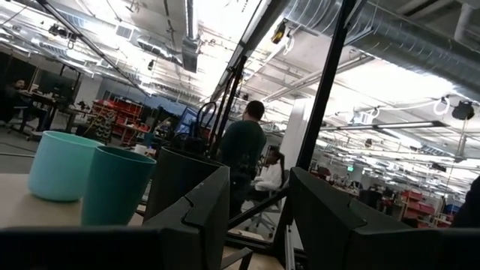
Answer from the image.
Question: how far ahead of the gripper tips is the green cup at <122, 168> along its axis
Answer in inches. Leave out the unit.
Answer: 6.5

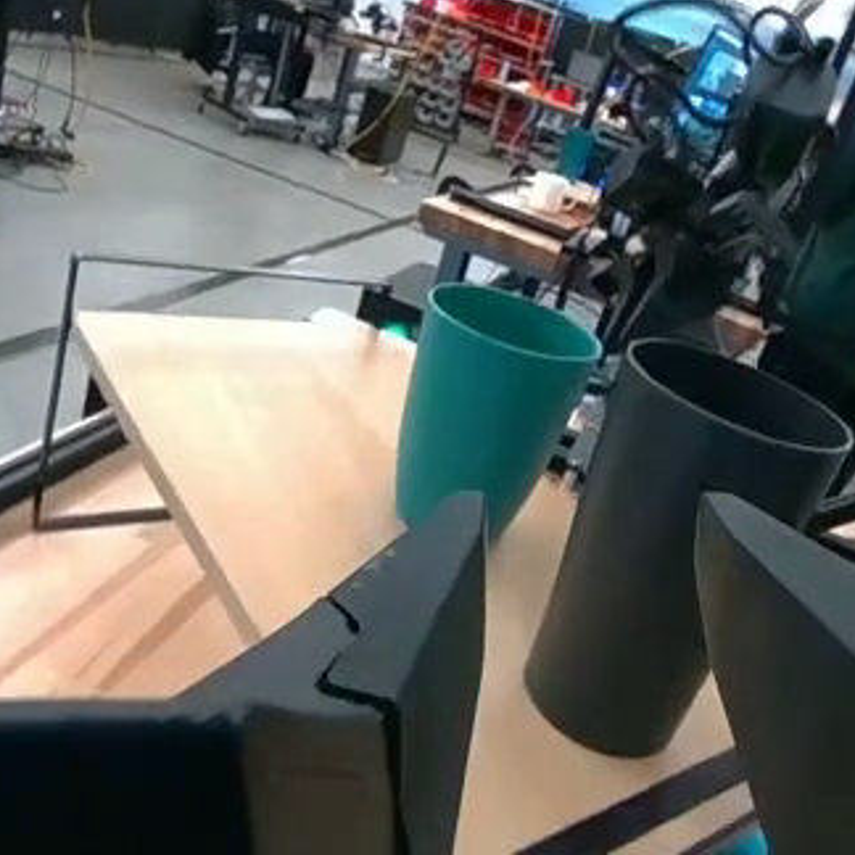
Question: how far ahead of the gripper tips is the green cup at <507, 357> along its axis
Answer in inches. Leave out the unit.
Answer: 8.7

